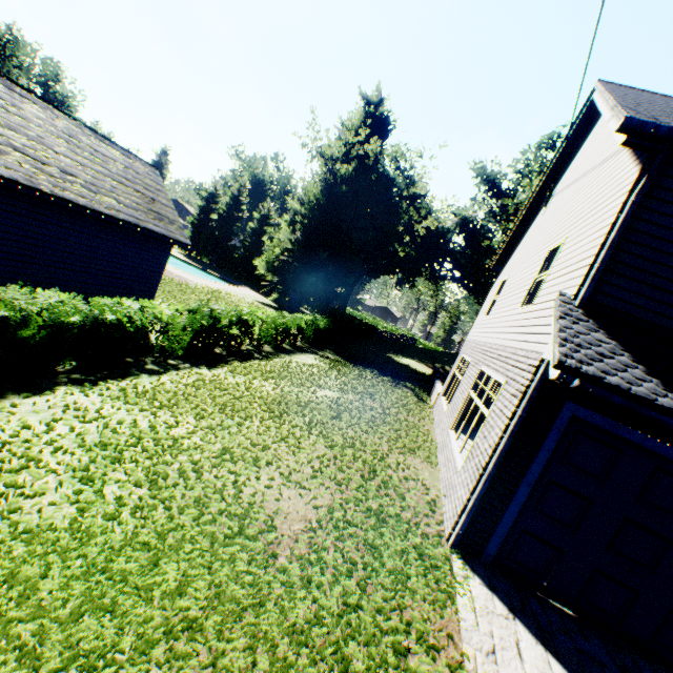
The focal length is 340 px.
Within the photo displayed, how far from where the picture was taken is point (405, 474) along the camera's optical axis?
24.4ft

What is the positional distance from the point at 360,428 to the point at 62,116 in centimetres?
1294

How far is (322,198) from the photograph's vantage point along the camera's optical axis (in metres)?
34.4

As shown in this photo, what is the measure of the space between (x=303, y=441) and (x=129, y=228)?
878cm

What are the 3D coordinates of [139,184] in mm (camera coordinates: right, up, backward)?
(-7187, 5539, -12266)

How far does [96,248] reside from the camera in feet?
34.2

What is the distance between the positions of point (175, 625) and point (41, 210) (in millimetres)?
10170

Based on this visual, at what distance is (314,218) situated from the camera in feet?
115

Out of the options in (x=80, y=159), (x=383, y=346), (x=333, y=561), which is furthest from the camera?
(x=383, y=346)

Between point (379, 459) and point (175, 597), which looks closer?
point (175, 597)

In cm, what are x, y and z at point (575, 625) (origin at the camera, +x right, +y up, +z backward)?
(358, -432, -504)

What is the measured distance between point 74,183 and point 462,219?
48.6m

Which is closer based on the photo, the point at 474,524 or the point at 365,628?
the point at 365,628

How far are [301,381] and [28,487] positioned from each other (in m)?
8.91

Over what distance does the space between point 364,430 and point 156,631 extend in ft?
21.7

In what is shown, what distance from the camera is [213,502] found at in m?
4.95

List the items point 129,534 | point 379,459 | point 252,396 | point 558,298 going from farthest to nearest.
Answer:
1. point 252,396
2. point 379,459
3. point 558,298
4. point 129,534

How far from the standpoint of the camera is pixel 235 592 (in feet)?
12.1

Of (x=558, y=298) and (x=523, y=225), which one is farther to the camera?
(x=523, y=225)

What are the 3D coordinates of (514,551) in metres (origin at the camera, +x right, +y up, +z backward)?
(2.91, -3.51, -5.50)

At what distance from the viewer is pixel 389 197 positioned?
176 ft

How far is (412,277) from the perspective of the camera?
207ft

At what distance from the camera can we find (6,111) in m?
8.45
